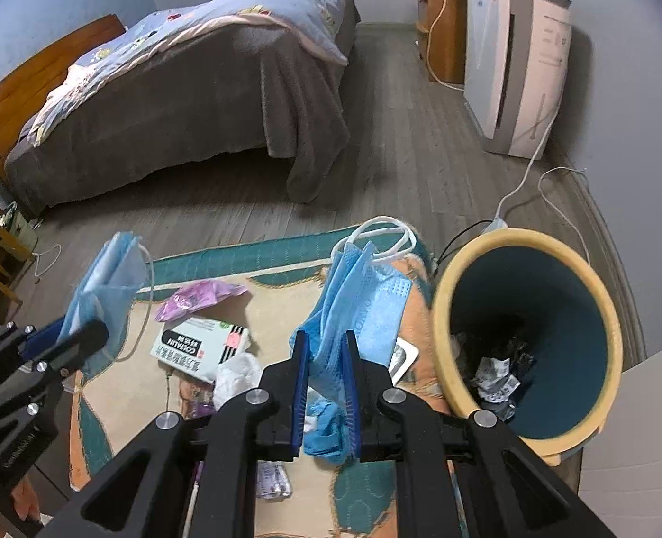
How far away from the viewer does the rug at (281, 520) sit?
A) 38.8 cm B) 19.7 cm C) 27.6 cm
B

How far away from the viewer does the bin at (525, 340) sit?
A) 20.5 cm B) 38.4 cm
B

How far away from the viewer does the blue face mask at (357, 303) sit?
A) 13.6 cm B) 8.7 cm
A

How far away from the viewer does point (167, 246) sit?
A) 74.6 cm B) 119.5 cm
A

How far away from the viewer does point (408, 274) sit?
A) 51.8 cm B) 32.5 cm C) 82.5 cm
B

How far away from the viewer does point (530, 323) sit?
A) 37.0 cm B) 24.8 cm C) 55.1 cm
A

